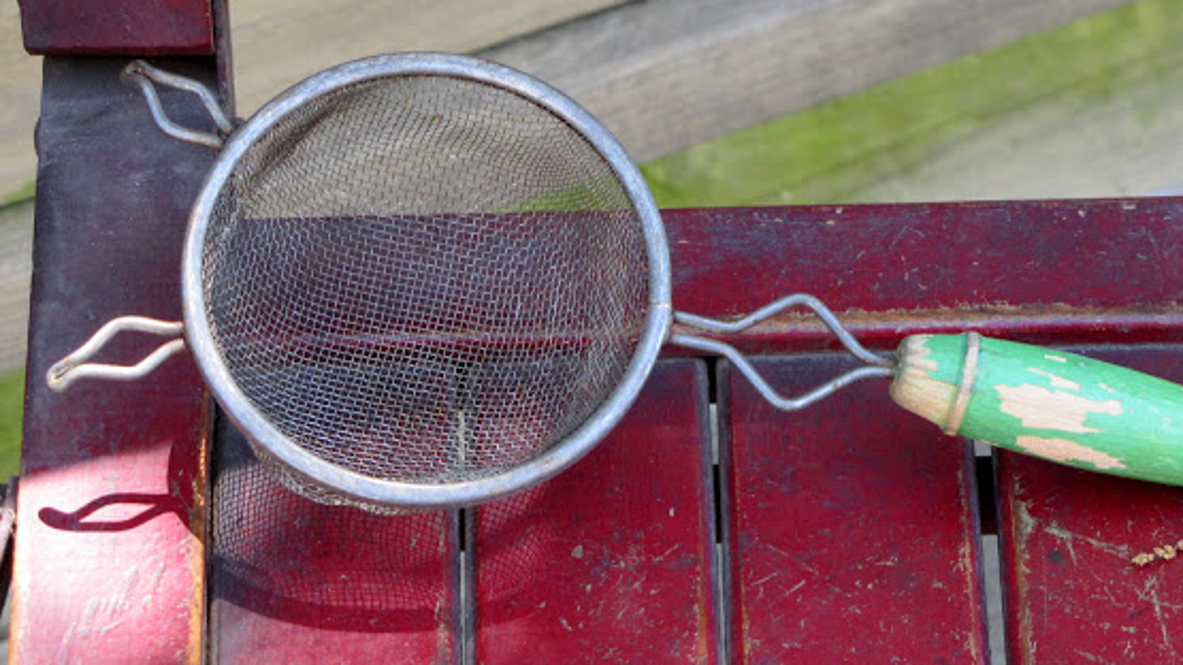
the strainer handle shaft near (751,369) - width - 23 mm
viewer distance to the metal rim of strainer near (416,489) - 477 mm
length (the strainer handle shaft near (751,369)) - 47 mm
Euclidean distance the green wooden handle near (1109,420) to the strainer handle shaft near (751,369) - 75 mm
